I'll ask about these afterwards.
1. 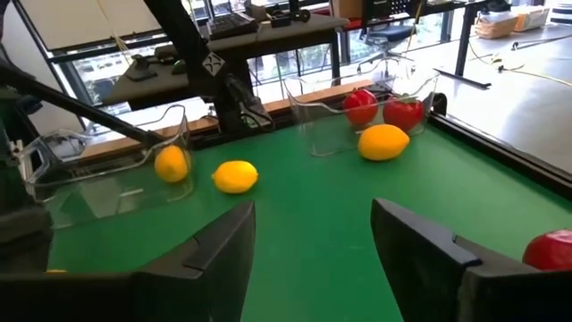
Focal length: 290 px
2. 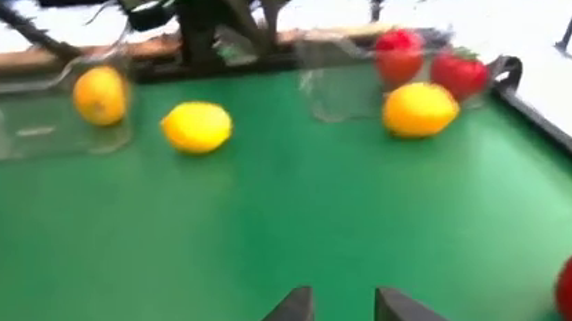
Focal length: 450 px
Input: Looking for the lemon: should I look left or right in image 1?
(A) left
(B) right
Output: B
